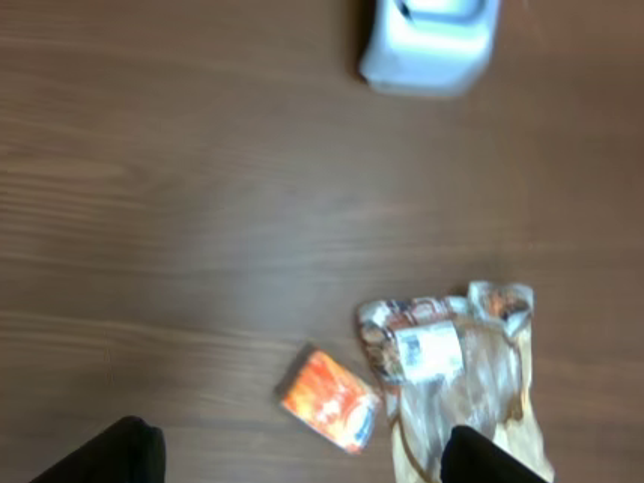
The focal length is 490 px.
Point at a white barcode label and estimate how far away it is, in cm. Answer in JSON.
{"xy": [428, 343], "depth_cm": 39.4}
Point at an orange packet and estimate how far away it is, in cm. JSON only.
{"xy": [328, 397], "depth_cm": 38.1}
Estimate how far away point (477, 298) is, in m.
0.413
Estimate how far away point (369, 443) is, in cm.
41.6
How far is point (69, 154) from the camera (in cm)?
37.5
